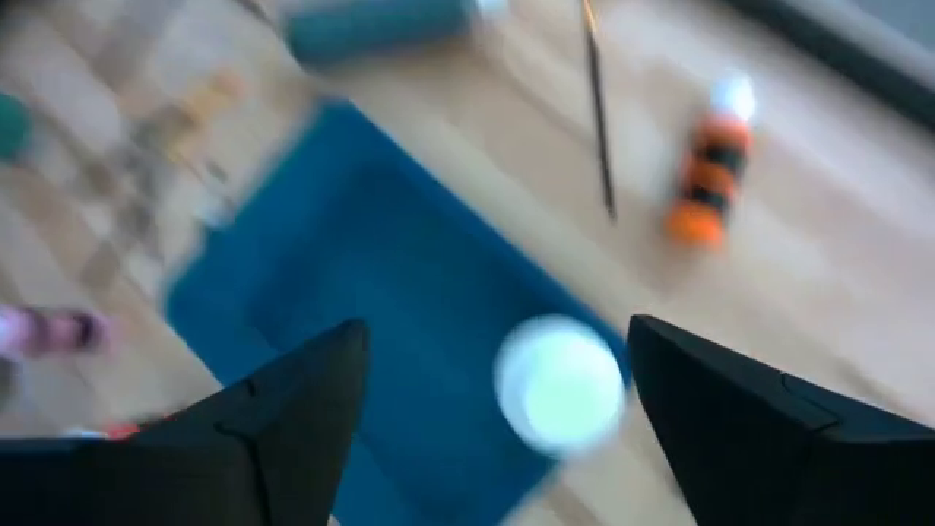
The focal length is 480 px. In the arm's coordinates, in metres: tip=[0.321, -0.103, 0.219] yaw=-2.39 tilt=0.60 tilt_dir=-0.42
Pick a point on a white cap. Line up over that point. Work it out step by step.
White cap: at (557, 380)
Going straight down, the gripper lands at: (542, 342)
Error right in the image ≈ 0.005 m
Error up in the image ≈ -0.013 m
Image right, in the arm's axes = (cos(yaw), sin(yaw)) = (cos(-2.39), sin(-2.39)) = (-0.731, -0.683)
Image up, in the arm's axes = (-sin(yaw), cos(yaw)) = (0.683, -0.731)
Move = error right × image right + error up × image up = 0.005 × (-0.731, -0.683) + (-0.013) × (0.683, -0.731) = (-0.013, 0.006) m
New position = tip + move = (0.321, -0.103) + (-0.013, 0.006) = (0.308, -0.097) m
Length of the move = √((-0.013)² + 0.006²) = 0.014 m
Lined up already (within 0.02 m)? 0.014 < 0.02, so yes
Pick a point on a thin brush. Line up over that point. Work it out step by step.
Thin brush: at (589, 27)
Going straight down, the gripper lands at: (542, 342)
Error right in the image ≈ 0.026 m
Error up in the image ≈ 0.230 m
Image right, in the arm's axes = (cos(yaw), sin(yaw)) = (cos(-2.39), sin(-2.39)) = (-0.731, -0.683)
Image up, in the arm's axes = (-sin(yaw), cos(yaw)) = (0.683, -0.731)
Move = error right × image right + error up × image up = 0.026 × (-0.731, -0.683) + 0.230 × (0.683, -0.731) = (0.138, -0.186) m
New position = tip + move = (0.321, -0.103) + (0.138, -0.186) = (0.459, -0.289) m
Length of the move = √(0.138² + (-0.186)²) = 0.232 m
Lined up already (within 0.02 m)? 0.232 ≥ 0.02, so no
